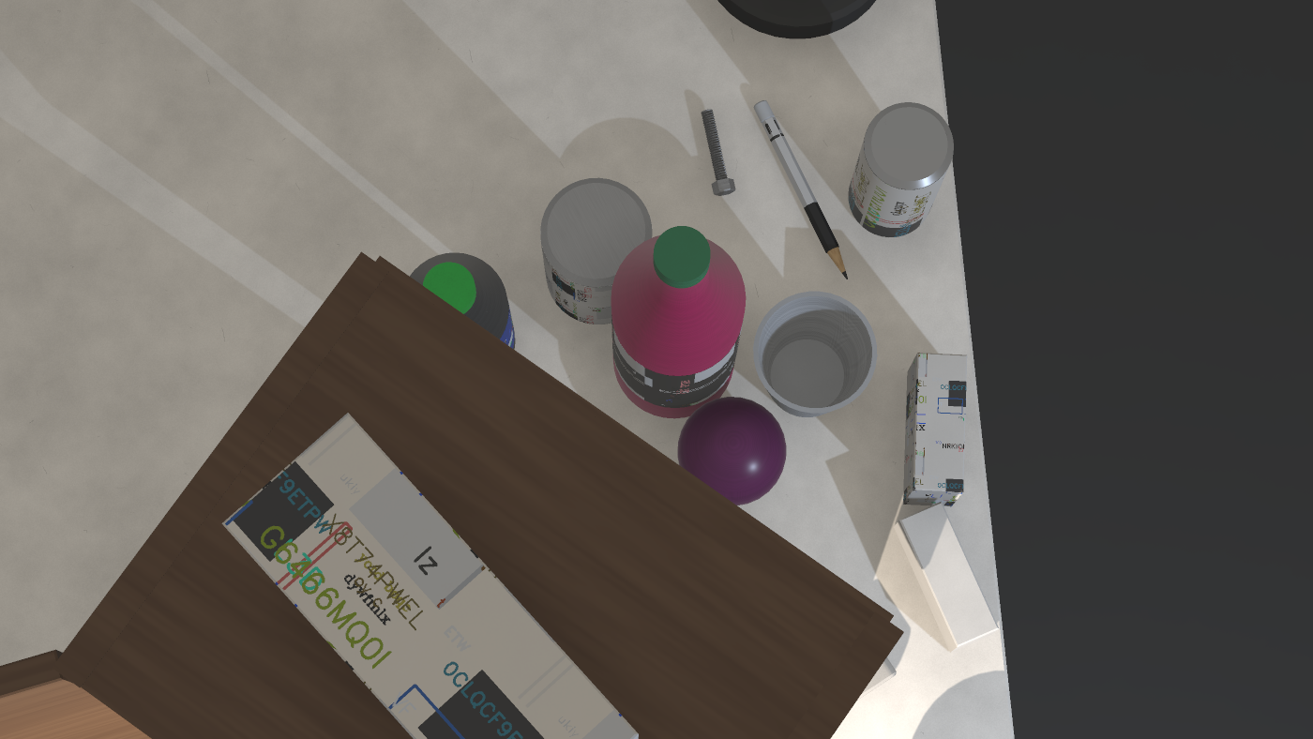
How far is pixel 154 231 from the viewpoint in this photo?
1.823 metres

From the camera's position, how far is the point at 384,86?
1.841 m

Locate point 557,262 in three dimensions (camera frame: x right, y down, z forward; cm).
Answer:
(-5.8, -6.3, 169.8)

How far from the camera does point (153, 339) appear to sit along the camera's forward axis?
1.811 m

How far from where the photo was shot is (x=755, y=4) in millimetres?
1817

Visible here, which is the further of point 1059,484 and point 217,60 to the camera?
point 1059,484

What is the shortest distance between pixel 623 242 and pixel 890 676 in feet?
1.031

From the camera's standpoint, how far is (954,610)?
1.745 metres

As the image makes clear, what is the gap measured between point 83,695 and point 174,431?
0.449 m

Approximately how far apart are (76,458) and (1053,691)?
1.072 m

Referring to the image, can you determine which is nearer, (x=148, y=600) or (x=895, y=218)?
(x=148, y=600)

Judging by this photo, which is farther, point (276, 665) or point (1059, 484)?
point (1059, 484)

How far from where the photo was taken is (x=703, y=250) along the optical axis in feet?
4.973

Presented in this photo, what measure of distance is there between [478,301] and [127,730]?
0.316m

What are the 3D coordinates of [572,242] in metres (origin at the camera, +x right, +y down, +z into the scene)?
(-0.049, -0.075, 1.699)

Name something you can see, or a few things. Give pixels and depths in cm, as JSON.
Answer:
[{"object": "can", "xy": [590, 244], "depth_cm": 169.9}, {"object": "bolt", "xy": [716, 157], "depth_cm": 182.6}]

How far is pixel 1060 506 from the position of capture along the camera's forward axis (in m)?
2.594

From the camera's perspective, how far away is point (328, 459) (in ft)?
3.560
